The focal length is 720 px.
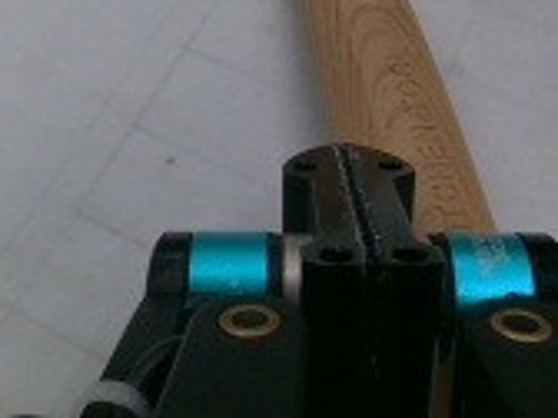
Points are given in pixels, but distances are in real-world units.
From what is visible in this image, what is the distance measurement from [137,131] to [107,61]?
0.02 m

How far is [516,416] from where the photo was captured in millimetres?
59

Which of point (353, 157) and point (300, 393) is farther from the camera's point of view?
point (353, 157)

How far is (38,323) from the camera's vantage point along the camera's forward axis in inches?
4.62

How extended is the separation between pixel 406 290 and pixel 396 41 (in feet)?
0.17

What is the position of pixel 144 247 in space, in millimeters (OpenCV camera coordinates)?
(-23, 6, 124)

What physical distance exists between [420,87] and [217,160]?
0.04m

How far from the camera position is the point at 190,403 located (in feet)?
0.19

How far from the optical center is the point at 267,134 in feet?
0.44

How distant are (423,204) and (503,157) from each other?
0.04m

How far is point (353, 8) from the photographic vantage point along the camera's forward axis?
119 mm

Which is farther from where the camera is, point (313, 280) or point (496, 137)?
point (496, 137)

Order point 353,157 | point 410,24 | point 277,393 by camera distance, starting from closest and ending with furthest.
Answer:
1. point 277,393
2. point 353,157
3. point 410,24

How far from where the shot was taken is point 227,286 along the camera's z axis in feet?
0.26

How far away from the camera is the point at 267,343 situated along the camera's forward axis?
0.218ft

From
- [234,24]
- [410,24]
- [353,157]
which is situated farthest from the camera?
[234,24]

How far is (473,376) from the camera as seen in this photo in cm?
6.7

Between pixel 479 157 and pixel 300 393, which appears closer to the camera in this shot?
pixel 300 393

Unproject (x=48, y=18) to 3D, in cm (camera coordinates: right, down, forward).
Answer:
(-4.6, -3.8, 14.2)

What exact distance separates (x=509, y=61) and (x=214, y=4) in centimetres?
6.1

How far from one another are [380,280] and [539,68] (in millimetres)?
87

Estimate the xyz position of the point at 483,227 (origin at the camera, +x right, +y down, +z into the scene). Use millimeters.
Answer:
(27, 2, 97)

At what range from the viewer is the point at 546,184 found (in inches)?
5.24
